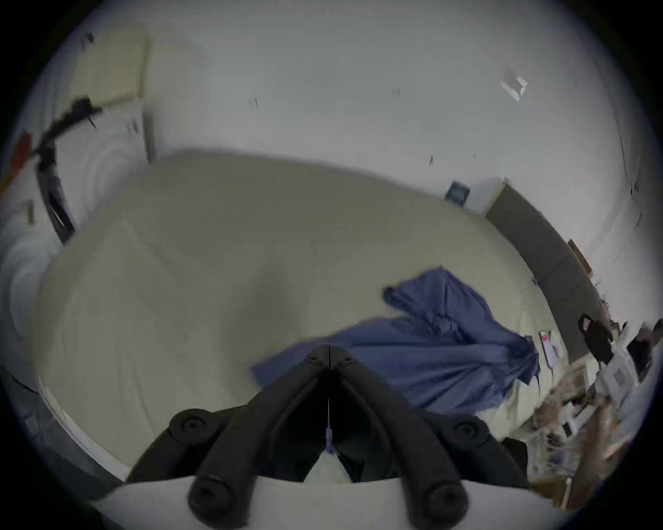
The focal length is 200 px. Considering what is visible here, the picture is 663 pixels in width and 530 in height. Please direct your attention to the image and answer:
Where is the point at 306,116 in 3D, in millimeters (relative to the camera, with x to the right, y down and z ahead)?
(-116, -691, 728)

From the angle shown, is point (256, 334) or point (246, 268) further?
point (246, 268)

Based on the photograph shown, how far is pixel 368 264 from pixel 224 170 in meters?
0.629

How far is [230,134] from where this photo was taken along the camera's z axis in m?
0.742

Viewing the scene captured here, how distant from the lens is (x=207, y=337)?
24.7 centimetres

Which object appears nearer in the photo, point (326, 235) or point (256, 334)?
point (256, 334)

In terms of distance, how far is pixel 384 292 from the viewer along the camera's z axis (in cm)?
39.2

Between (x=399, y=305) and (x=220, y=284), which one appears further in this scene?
(x=399, y=305)

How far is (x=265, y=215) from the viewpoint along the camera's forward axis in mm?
472

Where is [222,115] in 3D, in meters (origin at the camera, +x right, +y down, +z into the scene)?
(-0.528, -0.725, 0.660)

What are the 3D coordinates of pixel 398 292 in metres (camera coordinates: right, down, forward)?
(0.138, 0.055, 0.390)

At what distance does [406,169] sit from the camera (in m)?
0.948

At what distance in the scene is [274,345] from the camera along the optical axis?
27.1cm

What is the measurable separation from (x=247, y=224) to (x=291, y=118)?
0.660 m

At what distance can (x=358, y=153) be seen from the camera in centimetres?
87.9

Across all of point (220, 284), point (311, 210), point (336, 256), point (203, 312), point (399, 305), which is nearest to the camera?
point (203, 312)

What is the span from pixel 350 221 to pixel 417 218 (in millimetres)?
316

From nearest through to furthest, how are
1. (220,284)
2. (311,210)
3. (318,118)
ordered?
(220,284) → (311,210) → (318,118)

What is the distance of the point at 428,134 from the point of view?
79.0 cm

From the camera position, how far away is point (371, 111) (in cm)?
72.0

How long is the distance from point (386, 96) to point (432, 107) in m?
0.245

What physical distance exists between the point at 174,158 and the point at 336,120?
30.74 inches

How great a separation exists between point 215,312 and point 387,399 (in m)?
0.302
